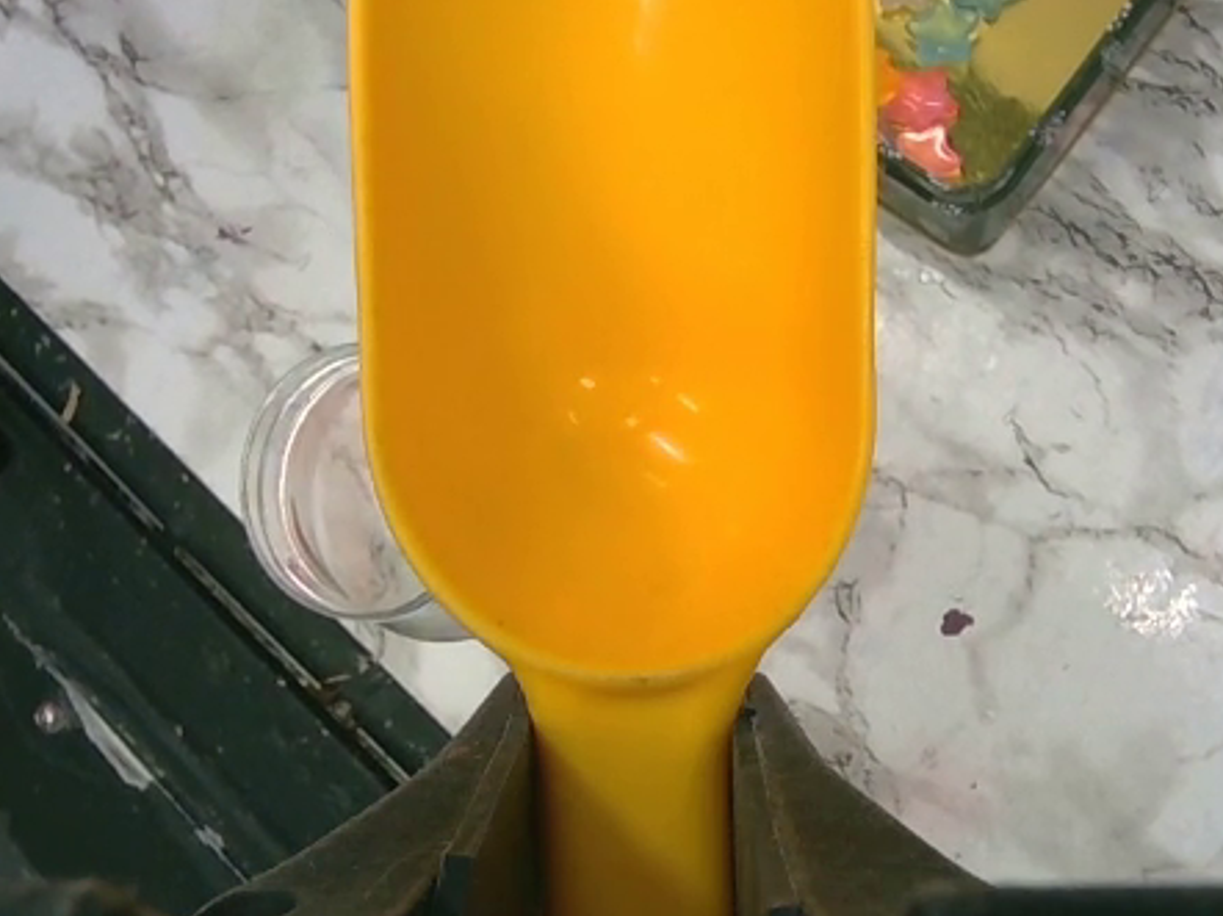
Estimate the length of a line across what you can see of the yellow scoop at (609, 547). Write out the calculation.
Physical span: about 5.0 cm
Edges: (405, 547), (839, 547)
Apparent span = 839 - 405 = 434 px
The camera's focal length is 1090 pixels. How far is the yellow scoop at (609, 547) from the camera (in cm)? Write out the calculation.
Distance = focal length * physical span / apparent span = 1090 * 5.0 / 434 = 12.6 cm
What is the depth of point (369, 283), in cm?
12.6
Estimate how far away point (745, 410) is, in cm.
13.9
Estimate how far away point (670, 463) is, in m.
0.14
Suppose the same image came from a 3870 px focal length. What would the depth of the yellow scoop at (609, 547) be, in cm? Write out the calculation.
Distance = focal length * physical span / apparent span = 3870 * 5.0 / 434 = 44.6 cm
